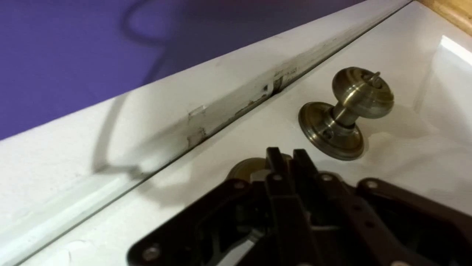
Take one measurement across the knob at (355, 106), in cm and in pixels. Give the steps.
Real size ~ 7.7 cm
Edge pixels: (315, 146), (383, 80)
Size in pixels = sqrt((383 - 315)**2 + (146 - 80)**2) = 95 px
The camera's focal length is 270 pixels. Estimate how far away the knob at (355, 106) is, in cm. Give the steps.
Depth = focal length * real size / size in pixels = 270 * 7.7 / 95 = 21.9 cm
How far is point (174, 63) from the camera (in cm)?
23.6
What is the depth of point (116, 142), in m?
0.15
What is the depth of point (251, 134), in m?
0.21
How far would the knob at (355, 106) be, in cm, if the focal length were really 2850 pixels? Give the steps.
Depth = focal length * real size / size in pixels = 2850 * 7.7 / 95 = 231.0 cm
